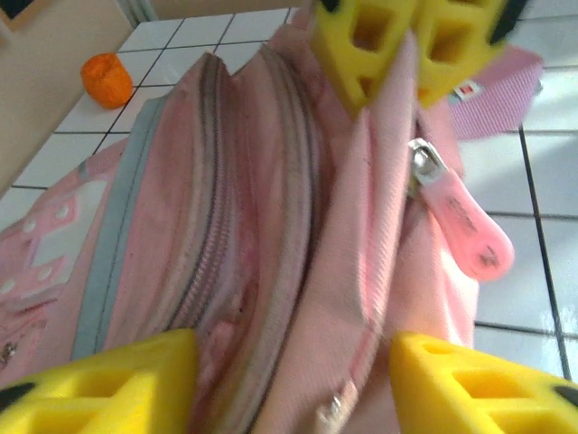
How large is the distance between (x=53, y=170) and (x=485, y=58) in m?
0.518

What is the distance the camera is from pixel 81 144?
48.6 centimetres

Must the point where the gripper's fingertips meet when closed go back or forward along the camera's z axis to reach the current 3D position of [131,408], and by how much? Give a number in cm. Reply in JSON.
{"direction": "back", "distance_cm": 3.5}

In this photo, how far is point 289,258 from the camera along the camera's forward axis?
93mm

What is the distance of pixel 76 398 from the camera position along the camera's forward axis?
0.200 feet

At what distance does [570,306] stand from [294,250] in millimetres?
263

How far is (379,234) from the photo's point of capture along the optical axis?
0.082 m

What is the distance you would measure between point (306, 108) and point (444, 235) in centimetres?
5.9

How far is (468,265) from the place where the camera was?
91 mm

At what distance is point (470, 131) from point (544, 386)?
1.139 ft

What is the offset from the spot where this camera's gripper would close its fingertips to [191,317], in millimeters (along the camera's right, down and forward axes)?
(-28, -7, 5)

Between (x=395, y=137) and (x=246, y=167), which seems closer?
(x=395, y=137)

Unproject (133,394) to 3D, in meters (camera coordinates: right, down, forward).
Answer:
(-0.027, 0.031, 0.062)

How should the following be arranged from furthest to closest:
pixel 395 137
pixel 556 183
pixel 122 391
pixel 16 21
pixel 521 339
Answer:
pixel 16 21 → pixel 556 183 → pixel 521 339 → pixel 395 137 → pixel 122 391

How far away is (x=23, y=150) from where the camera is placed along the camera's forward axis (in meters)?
0.508

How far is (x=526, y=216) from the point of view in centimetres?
29.9

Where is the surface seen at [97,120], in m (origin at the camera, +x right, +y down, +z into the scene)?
(-0.273, -0.142, 0.511)

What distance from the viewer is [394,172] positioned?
0.083 m

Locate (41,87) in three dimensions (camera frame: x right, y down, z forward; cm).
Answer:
(-37.1, -19.8, 53.2)

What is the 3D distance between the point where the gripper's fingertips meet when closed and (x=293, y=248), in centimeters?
2.7

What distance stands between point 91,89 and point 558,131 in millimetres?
561

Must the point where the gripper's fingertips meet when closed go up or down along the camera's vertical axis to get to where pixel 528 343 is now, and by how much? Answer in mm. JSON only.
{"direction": "down", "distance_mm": 52}

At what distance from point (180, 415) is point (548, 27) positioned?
559 millimetres

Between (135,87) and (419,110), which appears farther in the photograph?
(135,87)

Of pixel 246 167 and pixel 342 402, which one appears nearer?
pixel 342 402

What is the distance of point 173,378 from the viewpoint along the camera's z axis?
7.8 centimetres

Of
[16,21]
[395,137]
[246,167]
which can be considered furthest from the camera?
[16,21]
